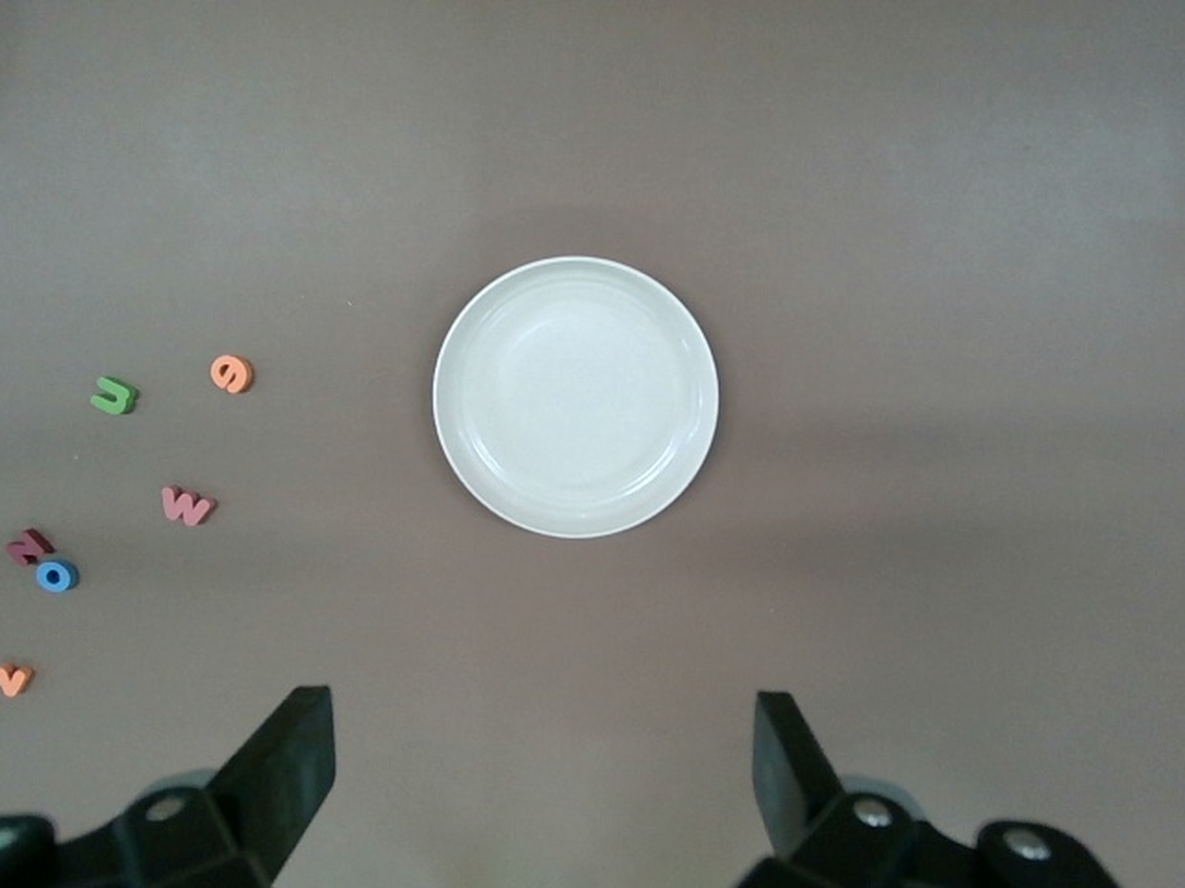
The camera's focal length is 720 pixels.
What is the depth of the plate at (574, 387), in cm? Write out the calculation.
Real size: about 19.8 cm
Opposite edges: (434, 397), (717, 397)
Size in the image = 717 - 434 = 283 px
Depth = focal length * real size / size in the image = 720 * 19.8 / 283 = 50.4 cm
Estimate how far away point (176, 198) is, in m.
0.49
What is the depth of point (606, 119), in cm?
48.1
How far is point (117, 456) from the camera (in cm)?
53.1
